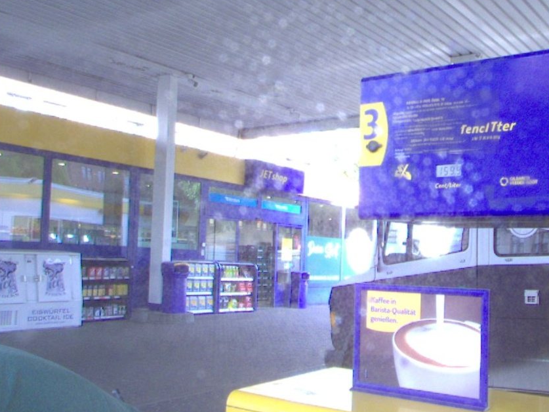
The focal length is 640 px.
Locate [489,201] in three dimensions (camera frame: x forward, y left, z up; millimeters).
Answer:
(1218, -439, 9)

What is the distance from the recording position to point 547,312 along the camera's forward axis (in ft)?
16.2

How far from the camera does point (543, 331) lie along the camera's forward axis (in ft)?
16.3

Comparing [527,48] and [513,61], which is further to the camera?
[513,61]

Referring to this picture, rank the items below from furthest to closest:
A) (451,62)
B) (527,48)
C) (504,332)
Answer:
(504,332), (451,62), (527,48)

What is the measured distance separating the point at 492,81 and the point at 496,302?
418 cm

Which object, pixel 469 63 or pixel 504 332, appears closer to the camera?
pixel 469 63

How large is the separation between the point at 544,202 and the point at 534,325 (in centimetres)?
414

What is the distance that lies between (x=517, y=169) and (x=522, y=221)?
0.23m

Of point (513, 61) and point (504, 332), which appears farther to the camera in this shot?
point (504, 332)

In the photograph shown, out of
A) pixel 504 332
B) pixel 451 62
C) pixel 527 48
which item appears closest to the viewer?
pixel 527 48

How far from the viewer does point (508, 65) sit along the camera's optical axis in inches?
48.0

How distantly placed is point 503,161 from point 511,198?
7 cm

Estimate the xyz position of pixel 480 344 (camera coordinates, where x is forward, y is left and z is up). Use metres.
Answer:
(5.38, -1.87, -1.17)

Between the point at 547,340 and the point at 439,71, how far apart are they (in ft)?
14.1

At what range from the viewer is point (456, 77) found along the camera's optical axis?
1527 mm

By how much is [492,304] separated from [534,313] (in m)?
0.37

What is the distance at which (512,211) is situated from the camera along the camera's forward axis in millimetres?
1398

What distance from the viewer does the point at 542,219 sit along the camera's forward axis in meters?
1.34

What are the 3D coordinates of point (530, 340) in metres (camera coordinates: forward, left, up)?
(5.03, -2.17, -1.06)

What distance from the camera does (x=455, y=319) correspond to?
5.49 metres

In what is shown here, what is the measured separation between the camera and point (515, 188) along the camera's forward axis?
119 centimetres

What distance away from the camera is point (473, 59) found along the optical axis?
133 centimetres
